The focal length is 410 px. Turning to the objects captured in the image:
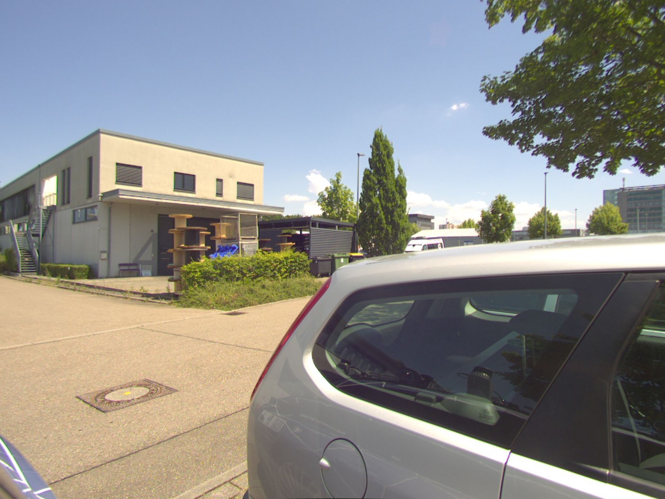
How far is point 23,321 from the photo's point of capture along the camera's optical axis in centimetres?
982

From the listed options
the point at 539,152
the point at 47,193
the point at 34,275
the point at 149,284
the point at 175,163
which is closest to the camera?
the point at 539,152

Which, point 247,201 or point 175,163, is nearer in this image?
point 175,163

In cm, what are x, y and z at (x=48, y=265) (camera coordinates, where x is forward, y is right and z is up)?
(3488, -2370, -126)

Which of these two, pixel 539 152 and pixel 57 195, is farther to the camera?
pixel 57 195

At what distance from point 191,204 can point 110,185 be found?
5.02 m

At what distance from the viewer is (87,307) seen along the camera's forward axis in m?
12.9

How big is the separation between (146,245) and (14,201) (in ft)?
99.7

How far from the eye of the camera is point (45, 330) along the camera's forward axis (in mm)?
8577

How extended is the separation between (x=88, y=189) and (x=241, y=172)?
35.5ft

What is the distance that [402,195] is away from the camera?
26771 millimetres

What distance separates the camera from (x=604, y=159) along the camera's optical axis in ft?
32.6

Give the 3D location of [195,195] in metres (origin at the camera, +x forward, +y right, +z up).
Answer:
(30.65, -10.09, 3.88)

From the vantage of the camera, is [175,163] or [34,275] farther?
[34,275]

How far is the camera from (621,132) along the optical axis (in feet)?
26.1

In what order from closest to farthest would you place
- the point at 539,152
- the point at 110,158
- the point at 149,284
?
1. the point at 539,152
2. the point at 149,284
3. the point at 110,158

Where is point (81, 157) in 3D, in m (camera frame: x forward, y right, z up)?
(28.93, -17.38, 6.22)

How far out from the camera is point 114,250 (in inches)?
1052

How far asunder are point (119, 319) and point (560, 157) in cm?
1157

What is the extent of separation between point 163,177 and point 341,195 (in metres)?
13.5

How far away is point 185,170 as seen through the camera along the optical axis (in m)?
30.2

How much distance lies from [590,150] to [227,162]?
28008 mm

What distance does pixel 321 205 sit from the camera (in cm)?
3507
